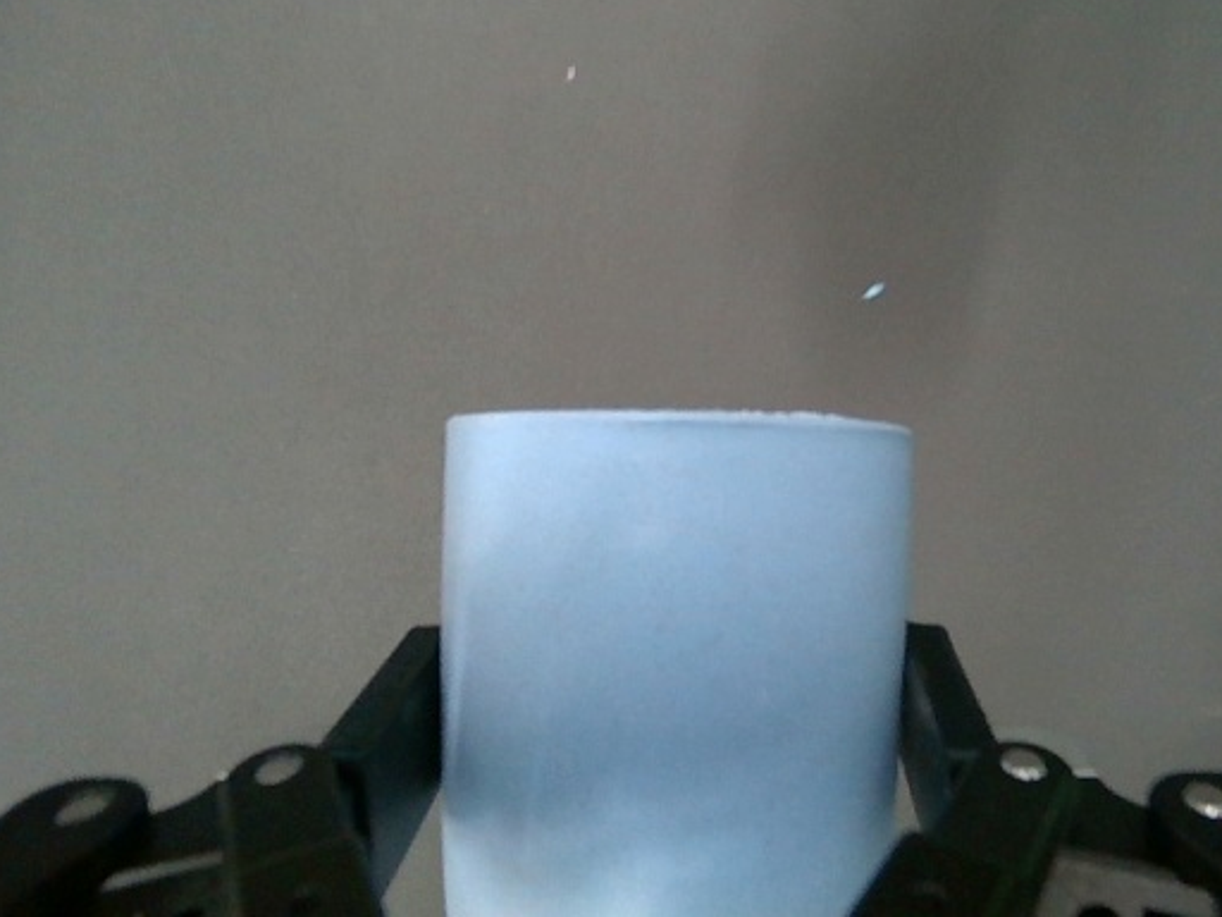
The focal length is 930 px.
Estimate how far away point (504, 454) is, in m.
0.118
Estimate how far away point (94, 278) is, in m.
0.362
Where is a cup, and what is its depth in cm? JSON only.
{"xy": [679, 583], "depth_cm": 11.2}
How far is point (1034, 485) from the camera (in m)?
0.414
